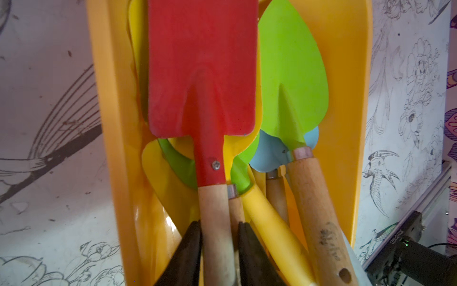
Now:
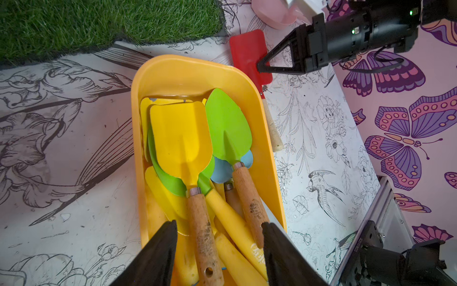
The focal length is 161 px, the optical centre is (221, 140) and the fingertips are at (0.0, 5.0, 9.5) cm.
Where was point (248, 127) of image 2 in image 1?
[323, 83]
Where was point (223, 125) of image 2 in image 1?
[281, 73]
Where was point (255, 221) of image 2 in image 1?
[327, 261]
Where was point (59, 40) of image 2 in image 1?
out of view
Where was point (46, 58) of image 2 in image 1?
out of view
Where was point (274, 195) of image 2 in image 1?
[346, 202]
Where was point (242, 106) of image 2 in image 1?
[318, 40]
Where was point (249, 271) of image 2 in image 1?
out of view
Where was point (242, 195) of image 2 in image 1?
[305, 207]
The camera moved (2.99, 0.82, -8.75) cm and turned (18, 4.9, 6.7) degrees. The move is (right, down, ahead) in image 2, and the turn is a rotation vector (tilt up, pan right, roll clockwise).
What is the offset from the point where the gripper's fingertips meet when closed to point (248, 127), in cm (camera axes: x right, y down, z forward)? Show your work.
Match in image 1: (323, 83)
Lens distortion: small
Without the rotation = (323, 83) rotated by (-18, -4.9, -6.7) degrees = (295, 128)
Parallax in x = 295 − 248 = 47 px
Pixels from centre = 295 − 221 = 74 px
Depth = (focal length × move right − pixels from centre × move ahead) ÷ parallax = (161 × 2.99 − 74 × (-8.75)) ÷ 47 = (481.39 − (-647.5)) ÷ 47 = 1128.89 ÷ 47 = 24.0 cm
Right of the camera ≈ 4.0 cm
Down from the camera ≈ -1.7 cm
From the fingertips = (right, down, depth) − fingertips = (4.0, -1.7, 24.0) − (0.0, 5.0, 9.5) = (4.0, -6.7, 14.5) cm
Between the fingers? no
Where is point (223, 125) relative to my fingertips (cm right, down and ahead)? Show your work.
Match in image 1: (281, 73)
Lens distortion: small
Without the rotation = (281, 73) rotated by (-18, -4.9, -6.7) degrees = (257, 123)
Parallax in x = 257 − 223 = 34 px
Pixels from centre = 257 − 221 = 36 px
Depth = (focal length × move right − pixels from centre × move ahead) ÷ parallax = (161 × 2.99 − 36 × (-8.75)) ÷ 34 = (481.39 − (-315)) ÷ 34 = 796.39 ÷ 34 = 23.4 cm
Right of the camera = (x − centre x) × depth ÷ focal length = (223 − 221) × 23.4 ÷ 161 = 0.3 cm
Down from the camera = (y − centre y) × depth ÷ focal length = (125 − 140) × 23.4 ÷ 161 = -2.2 cm
From the fingertips = (right, down, depth) − fingertips = (0.3, -2.2, 23.4) − (0.0, 5.0, 9.5) = (0.3, -7.2, 13.9) cm
Between the fingers? no
